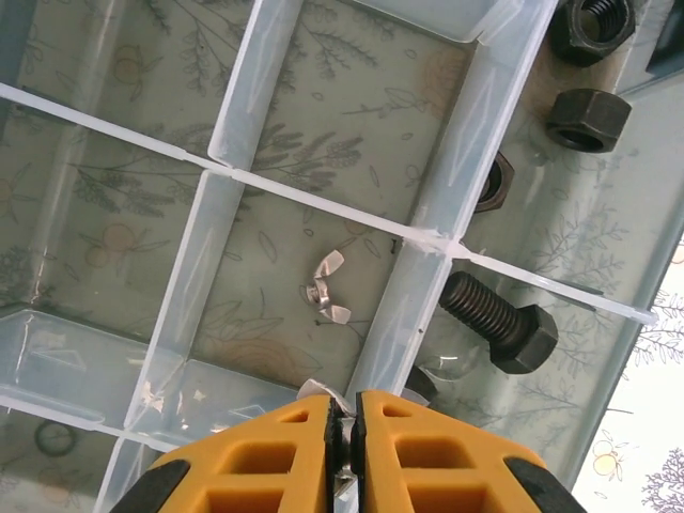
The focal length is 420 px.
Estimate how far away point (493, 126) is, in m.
0.105
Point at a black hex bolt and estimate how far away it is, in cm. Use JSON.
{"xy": [521, 336], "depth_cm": 14.7}
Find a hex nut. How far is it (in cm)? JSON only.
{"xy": [588, 118], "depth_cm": 13.6}
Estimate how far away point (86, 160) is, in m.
0.153
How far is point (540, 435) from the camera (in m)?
0.177
